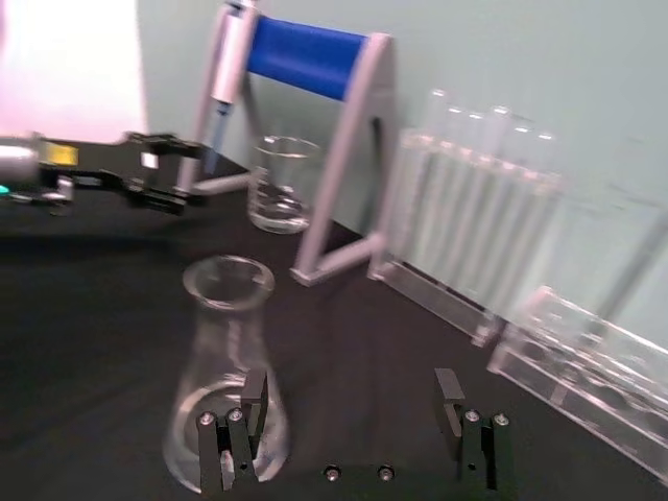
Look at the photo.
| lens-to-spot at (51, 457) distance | 0.272 metres |
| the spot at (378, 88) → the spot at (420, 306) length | 0.246 metres |
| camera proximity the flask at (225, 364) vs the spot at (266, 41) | The flask at (225, 364) |
